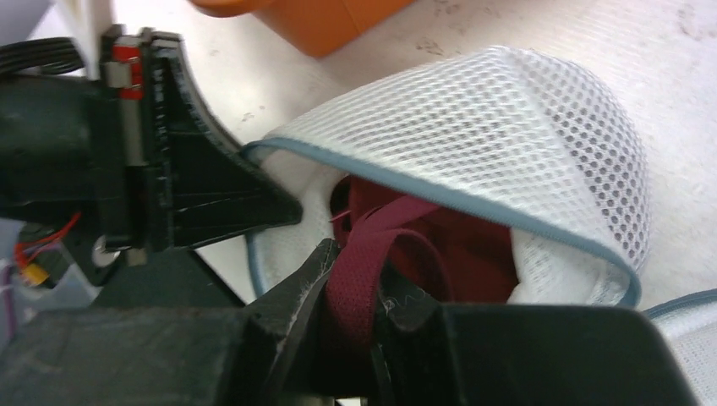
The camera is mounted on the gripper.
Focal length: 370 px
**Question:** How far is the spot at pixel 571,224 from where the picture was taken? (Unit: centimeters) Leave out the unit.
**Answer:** 14.4

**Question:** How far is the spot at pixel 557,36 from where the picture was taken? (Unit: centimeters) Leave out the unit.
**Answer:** 23.1

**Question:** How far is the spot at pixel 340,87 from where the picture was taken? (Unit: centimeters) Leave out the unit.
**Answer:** 27.8

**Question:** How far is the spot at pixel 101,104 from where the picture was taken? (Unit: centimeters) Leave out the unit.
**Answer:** 13.9

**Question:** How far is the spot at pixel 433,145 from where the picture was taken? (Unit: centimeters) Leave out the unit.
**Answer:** 15.3

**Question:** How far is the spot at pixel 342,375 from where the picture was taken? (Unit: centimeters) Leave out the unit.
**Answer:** 8.9

